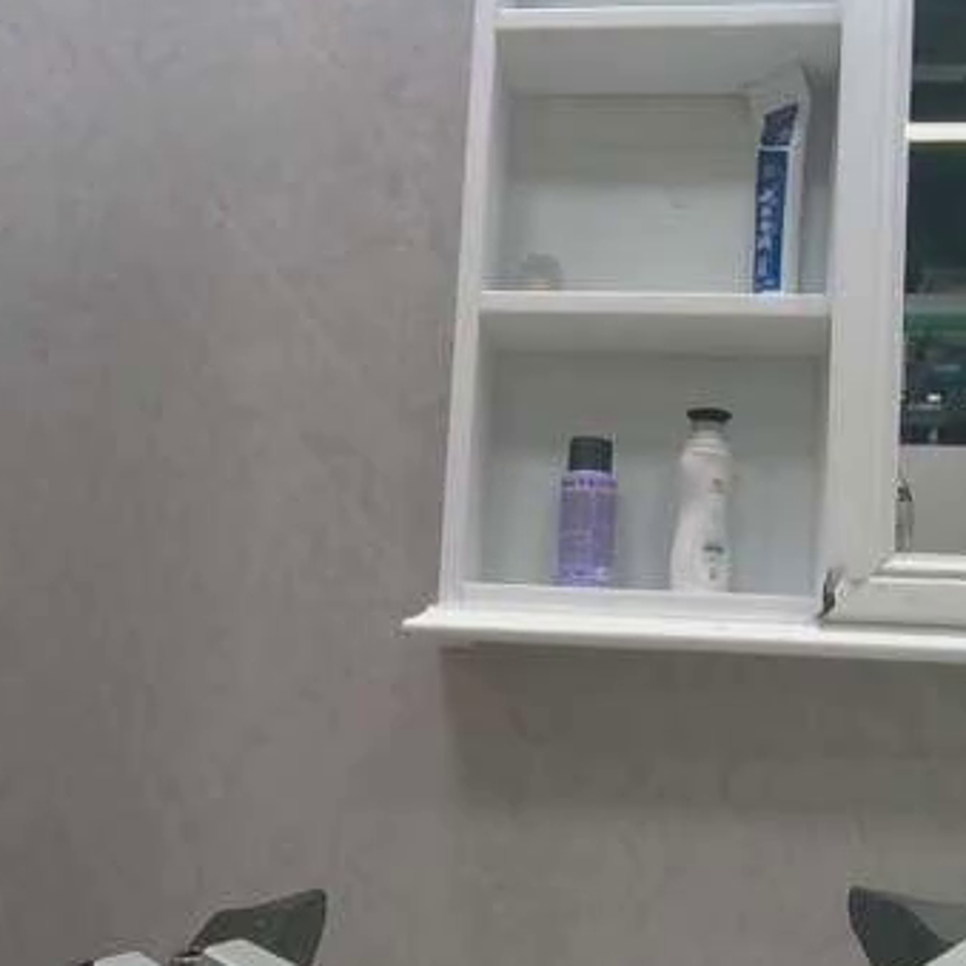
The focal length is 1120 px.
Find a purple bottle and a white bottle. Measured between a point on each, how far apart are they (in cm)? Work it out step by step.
Purple bottle: at (588, 488), depth: about 84.6 cm
White bottle: at (702, 531), depth: about 83.9 cm
Difference across the image: about 9.2 cm
Depth difference = 84.6 - 83.9 = 0.7 cm
Straight-line distance = sqrt(difference across the image^2 + depth difference^2) = sqrt(9.2^2 + 0.7^2) = 9.2 cm
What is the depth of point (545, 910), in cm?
89.7
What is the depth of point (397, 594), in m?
0.931
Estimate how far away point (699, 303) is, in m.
0.811
